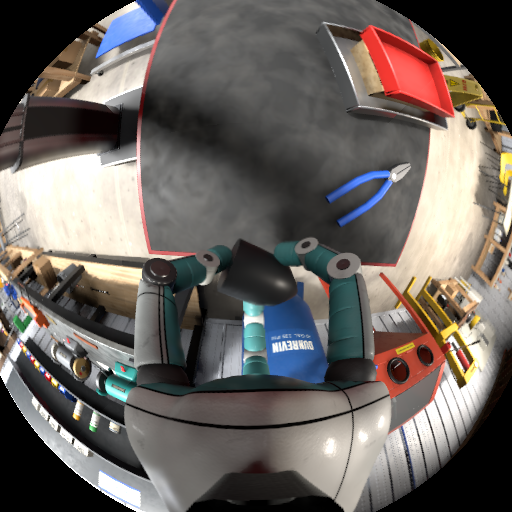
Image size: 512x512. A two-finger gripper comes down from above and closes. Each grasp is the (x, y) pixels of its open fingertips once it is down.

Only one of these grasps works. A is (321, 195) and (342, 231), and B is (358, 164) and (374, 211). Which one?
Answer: B

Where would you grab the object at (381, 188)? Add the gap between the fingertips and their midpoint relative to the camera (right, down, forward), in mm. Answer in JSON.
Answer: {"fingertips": [[363, 162], [376, 209]], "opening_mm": 80, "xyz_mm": [173, -103, 200]}

